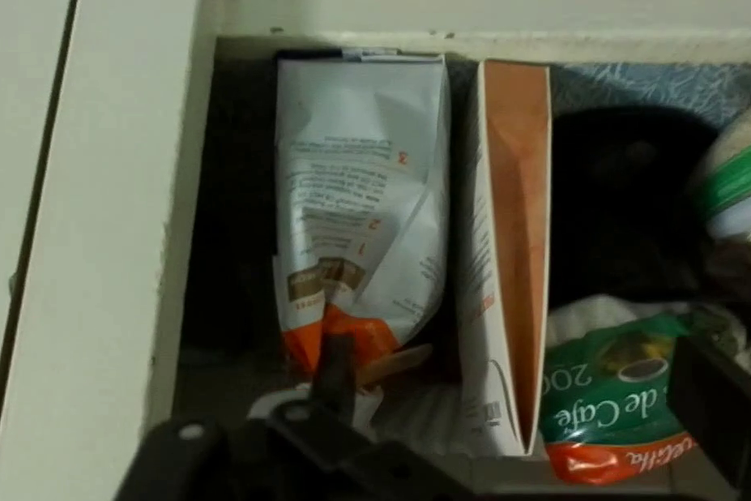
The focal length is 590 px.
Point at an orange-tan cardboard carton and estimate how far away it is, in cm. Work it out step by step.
Location: (518, 203)
Edge pixels: (496, 454), (504, 61)
Size in pixels = sqrt((504 - 496)**2 + (454 - 61)**2) = 393 px
Real size ~ 16.1 cm
Depth = focal length * real size / size in pixels = 590 * 16.1 / 393 = 24.2 cm
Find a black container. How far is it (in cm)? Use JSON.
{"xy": [616, 194], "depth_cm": 30.3}
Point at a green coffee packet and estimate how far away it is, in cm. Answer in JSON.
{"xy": [608, 384], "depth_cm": 24.4}
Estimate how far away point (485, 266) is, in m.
0.233
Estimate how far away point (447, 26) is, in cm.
24.7
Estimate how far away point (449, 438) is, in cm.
34.1
